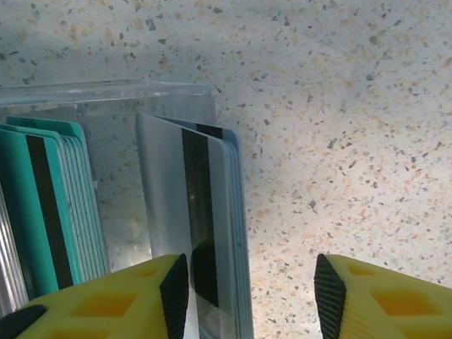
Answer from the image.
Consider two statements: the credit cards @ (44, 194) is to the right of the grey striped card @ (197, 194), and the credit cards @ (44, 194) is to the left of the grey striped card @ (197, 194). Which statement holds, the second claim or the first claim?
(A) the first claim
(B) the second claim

B

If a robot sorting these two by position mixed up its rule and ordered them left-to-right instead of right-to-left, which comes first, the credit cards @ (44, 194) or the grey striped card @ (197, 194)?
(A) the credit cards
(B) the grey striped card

A

